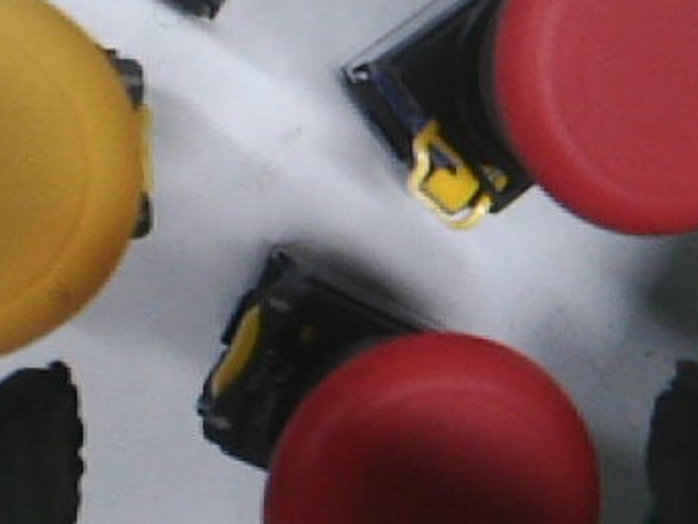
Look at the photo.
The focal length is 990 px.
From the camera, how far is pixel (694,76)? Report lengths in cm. ~11.1 cm.
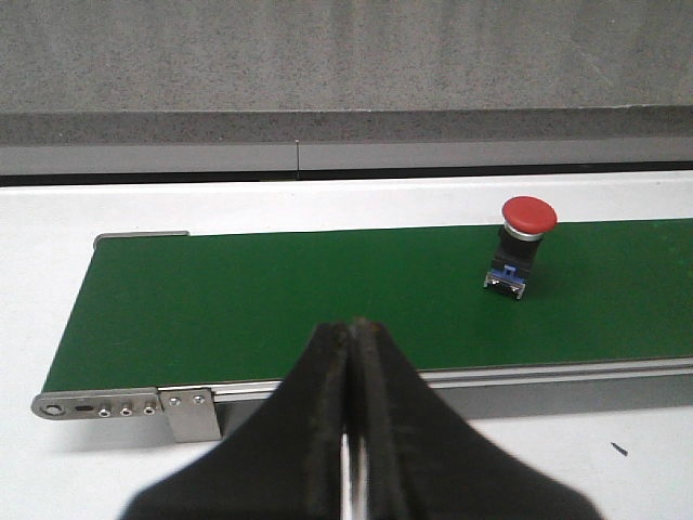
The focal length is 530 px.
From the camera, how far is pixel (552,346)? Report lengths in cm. ~38.5 cm.
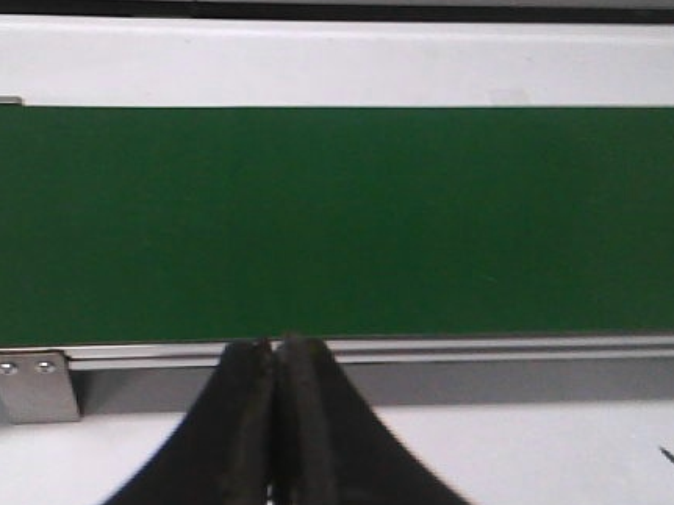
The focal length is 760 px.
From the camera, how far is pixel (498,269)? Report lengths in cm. ~38.2 cm.
